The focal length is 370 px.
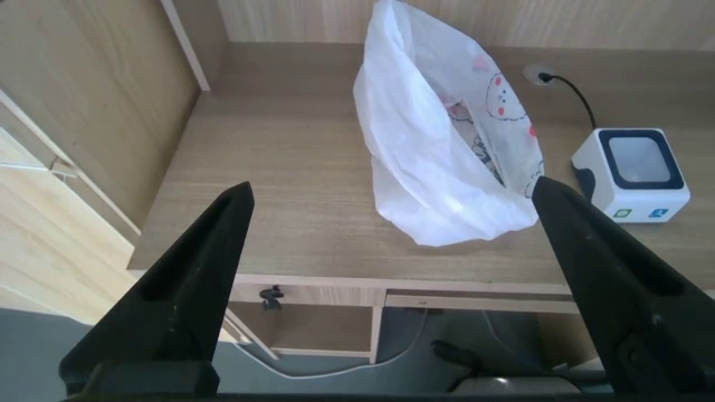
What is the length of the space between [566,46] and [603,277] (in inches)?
29.41

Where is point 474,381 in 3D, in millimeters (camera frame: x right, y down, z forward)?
(338, 472, 1017)

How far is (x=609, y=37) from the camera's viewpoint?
0.661 meters

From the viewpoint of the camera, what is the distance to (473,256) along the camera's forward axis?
0.453m

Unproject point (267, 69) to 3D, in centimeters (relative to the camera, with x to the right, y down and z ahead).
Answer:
(-14.7, -24.6, 65.4)

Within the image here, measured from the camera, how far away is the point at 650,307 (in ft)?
0.252

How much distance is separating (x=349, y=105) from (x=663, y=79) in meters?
0.554

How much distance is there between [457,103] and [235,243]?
54.2 cm

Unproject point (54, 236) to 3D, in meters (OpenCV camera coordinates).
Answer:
(-0.428, 0.038, 0.538)

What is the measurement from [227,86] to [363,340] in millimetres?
696

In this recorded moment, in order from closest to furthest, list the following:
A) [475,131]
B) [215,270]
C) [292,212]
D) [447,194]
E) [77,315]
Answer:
[215,270], [447,194], [292,212], [475,131], [77,315]

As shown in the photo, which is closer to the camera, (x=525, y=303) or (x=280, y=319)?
(x=525, y=303)

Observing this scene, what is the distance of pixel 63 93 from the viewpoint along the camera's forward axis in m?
0.387

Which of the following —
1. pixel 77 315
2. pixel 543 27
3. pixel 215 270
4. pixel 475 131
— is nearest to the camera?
pixel 215 270

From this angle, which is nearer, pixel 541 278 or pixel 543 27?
pixel 541 278

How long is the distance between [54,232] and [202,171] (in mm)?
229

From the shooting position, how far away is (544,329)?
105.7 centimetres

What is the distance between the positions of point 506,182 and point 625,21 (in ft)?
1.388

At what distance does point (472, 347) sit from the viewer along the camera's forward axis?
3.501 feet

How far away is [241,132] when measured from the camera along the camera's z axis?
0.568 metres

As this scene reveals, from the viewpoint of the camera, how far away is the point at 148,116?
0.518 metres

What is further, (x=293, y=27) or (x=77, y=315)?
(x=77, y=315)

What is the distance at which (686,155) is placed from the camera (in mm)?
544
